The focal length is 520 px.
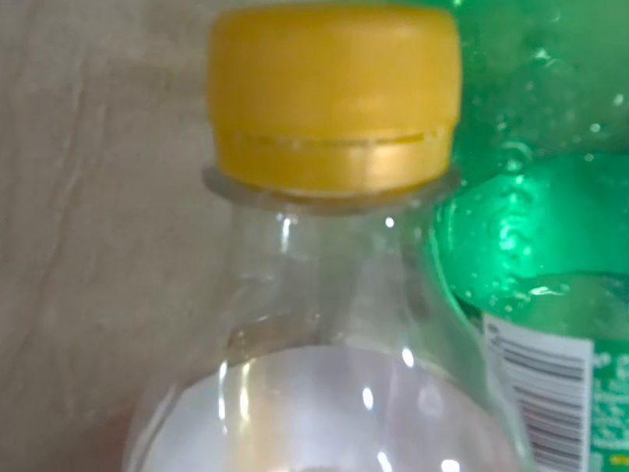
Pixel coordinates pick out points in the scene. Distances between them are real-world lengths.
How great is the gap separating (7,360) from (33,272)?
0.015 m

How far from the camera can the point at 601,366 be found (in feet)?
0.241

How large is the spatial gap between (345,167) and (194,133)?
0.041 meters

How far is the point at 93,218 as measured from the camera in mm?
86

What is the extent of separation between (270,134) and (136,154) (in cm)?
3.7

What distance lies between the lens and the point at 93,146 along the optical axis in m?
0.083

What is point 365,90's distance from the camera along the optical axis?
0.182 ft

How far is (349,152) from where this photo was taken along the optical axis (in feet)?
0.187

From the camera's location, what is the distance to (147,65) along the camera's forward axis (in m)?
0.083

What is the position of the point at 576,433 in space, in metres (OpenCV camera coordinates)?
(0.039, 0.027, 0.077)

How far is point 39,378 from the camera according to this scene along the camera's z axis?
89 millimetres

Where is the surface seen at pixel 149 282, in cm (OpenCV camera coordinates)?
(-3.0, 0.8, 9.4)

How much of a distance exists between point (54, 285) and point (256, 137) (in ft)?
0.159

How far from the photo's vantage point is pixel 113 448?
100mm

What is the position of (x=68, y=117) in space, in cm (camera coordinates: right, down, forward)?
(-3.7, -1.7, 8.0)

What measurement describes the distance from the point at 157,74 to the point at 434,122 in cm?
4.7

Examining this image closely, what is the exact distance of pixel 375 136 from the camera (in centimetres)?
5.7

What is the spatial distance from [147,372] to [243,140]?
0.186ft
